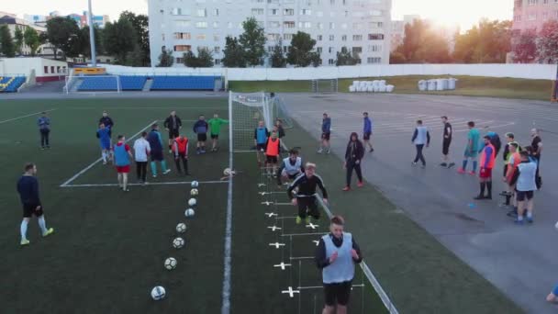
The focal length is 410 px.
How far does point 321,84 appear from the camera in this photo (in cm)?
7300

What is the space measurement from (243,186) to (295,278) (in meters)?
6.78

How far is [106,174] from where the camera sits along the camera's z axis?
53.0 feet

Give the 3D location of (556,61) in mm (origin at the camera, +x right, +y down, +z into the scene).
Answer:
(43404, -14994, 64188)

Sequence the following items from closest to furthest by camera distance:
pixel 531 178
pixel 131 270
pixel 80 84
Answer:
pixel 131 270 < pixel 531 178 < pixel 80 84

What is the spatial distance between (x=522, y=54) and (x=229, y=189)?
271 feet

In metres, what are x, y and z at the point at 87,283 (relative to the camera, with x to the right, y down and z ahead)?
(-3.65, 2.41, 7.83)

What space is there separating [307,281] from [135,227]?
5.15m

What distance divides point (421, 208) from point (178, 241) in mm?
6945

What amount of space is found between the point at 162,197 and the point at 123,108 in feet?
105

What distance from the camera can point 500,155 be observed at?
19.0 meters

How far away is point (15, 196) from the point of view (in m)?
13.4

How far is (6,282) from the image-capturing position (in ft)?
25.9

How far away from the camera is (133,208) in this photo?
478 inches

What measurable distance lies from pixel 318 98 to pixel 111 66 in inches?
1629

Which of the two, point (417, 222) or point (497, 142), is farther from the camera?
point (497, 142)

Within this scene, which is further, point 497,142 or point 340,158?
point 340,158

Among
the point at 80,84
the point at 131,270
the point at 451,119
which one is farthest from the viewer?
the point at 80,84

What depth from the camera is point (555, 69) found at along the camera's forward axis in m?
55.0

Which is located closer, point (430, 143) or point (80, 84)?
point (430, 143)

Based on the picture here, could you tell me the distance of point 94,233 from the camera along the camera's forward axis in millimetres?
10250

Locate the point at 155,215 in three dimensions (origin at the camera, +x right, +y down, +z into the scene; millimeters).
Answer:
(-3495, 1650, 11625)

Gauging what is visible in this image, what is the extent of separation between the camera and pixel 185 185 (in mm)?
14703
